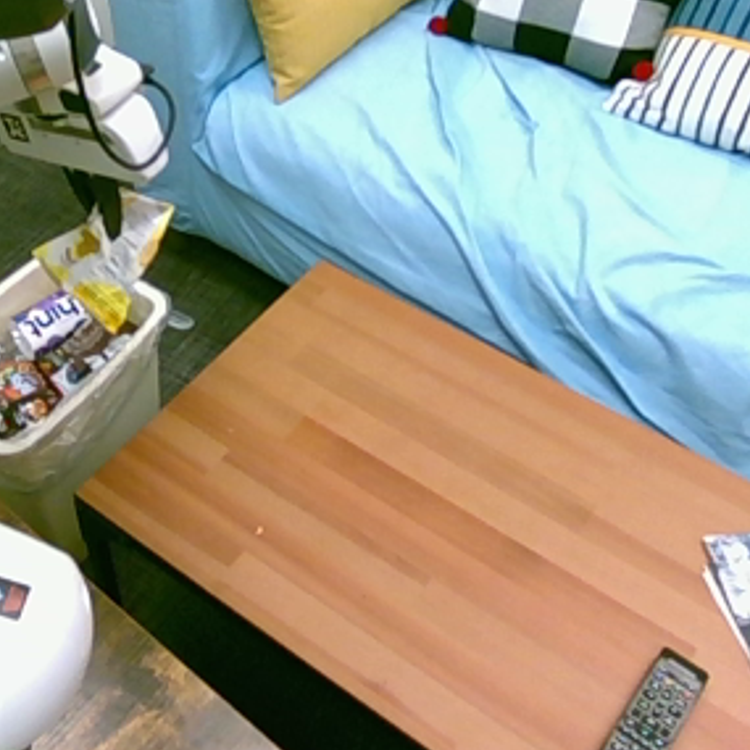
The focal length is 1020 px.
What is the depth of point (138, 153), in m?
0.91
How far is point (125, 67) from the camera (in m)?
0.91
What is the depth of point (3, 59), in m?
0.78
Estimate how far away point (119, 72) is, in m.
0.90
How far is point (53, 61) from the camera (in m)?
0.79
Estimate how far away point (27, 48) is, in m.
0.78
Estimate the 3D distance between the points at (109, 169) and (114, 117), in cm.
6.9
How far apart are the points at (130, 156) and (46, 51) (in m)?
0.15
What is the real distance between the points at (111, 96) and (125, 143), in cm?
4.3
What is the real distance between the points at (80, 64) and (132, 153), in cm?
12.5
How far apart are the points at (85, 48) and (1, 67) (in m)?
0.07
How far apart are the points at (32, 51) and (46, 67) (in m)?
0.02
